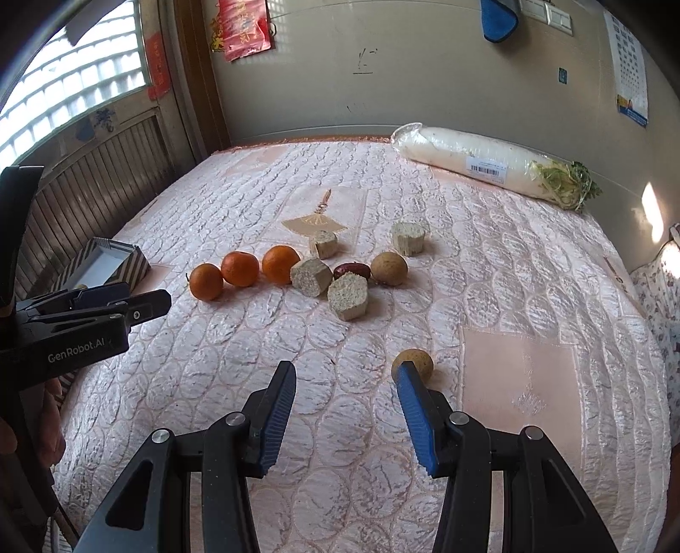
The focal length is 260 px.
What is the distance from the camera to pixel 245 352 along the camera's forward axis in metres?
0.179

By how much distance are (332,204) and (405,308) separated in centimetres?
17.5

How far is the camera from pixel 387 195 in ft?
1.010

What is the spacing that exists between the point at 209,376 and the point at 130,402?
0.085m

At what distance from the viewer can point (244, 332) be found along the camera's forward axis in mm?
191

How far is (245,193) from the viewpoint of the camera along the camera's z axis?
0.354 metres

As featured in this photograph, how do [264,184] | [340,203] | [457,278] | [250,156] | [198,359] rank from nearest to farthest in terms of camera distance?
[198,359], [457,278], [340,203], [264,184], [250,156]

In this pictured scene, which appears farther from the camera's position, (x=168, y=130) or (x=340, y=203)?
(x=168, y=130)

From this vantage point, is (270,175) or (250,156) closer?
(270,175)

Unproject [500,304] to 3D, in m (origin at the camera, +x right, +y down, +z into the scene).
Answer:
(0.129, 0.002, 0.185)

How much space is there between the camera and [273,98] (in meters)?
0.593

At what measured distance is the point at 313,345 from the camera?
0.587 ft

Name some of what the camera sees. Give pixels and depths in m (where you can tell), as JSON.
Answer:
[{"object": "red date", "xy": [352, 270], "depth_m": 0.202}, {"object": "loose longan", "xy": [419, 362]}]

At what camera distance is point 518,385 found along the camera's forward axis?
0.140 meters

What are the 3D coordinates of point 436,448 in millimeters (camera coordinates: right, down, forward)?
(28, 43, 65)

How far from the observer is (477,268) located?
8.34 inches

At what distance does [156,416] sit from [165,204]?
0.423 m

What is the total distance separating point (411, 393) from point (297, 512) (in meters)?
0.095
